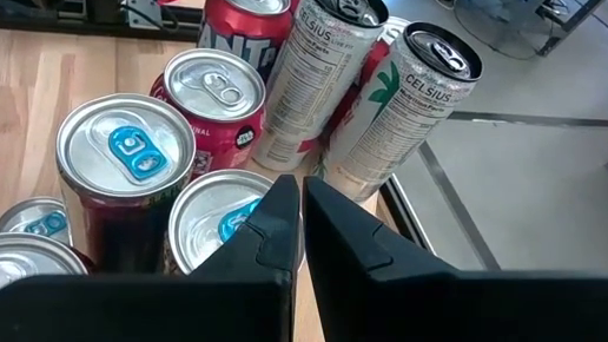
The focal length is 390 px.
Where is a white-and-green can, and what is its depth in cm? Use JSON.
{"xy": [423, 79], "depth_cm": 22.2}
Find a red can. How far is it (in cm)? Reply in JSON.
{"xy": [245, 11], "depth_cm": 24.9}
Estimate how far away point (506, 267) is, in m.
1.604
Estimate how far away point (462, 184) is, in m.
1.853
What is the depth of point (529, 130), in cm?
233.0
